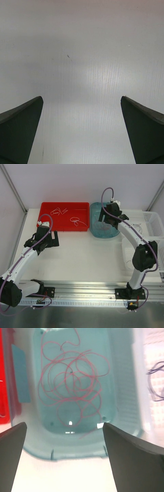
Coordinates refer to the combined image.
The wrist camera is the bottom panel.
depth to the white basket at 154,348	11.9 inches
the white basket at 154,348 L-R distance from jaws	Right: 8.2 inches
